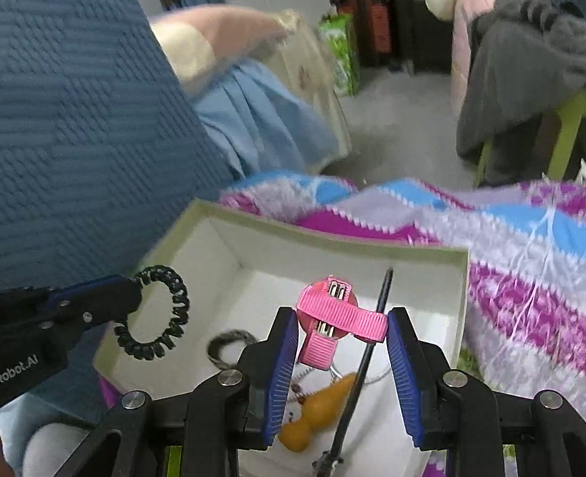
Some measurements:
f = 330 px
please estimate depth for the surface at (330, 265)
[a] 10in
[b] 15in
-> a
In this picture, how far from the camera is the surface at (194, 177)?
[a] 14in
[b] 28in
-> a
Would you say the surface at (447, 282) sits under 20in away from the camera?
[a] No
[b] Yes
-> b
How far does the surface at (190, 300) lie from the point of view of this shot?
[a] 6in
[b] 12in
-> b
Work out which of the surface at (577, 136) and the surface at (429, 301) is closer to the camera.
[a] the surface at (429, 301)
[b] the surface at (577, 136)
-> a
